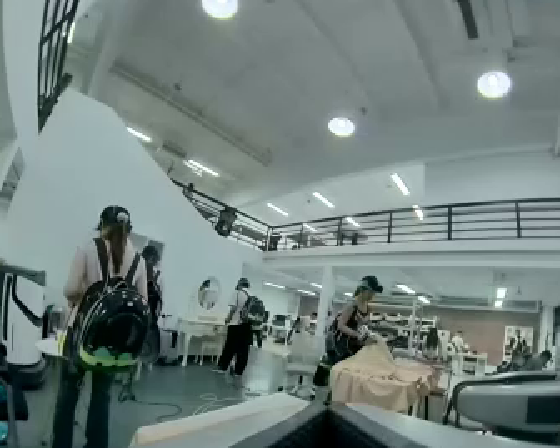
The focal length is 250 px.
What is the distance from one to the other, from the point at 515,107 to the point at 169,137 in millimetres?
8969

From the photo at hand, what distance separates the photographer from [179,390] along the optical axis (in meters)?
2.488

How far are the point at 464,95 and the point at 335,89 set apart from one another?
267.3 cm

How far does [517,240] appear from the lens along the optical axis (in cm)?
304.8

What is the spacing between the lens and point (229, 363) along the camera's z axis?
356.8 cm

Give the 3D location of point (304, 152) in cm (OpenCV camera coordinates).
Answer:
(68.2, -215.2, 758.6)

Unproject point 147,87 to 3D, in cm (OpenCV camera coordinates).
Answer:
(-331.3, -348.3, 595.2)

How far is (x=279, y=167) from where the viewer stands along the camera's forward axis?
8.256 meters

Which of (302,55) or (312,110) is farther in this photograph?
(312,110)

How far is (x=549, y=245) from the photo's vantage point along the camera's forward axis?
8.668 ft

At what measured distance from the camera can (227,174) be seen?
30.804 ft

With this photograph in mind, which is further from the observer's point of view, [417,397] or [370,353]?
[370,353]

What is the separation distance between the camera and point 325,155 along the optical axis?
22.837 ft

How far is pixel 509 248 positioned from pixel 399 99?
3.798m

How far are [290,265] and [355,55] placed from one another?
4.958m

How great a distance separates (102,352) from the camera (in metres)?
0.914

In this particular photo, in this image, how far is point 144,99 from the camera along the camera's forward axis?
20.994ft

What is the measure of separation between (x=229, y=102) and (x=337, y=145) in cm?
298.7

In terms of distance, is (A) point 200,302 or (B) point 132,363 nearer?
(B) point 132,363

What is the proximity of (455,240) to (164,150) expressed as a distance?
8374 millimetres

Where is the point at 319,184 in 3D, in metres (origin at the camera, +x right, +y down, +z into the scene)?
(1.057, -1.125, 6.995)

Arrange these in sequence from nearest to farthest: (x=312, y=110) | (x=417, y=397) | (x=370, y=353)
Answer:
(x=417, y=397), (x=370, y=353), (x=312, y=110)

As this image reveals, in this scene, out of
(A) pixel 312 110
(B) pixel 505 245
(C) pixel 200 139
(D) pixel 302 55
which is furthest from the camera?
(C) pixel 200 139
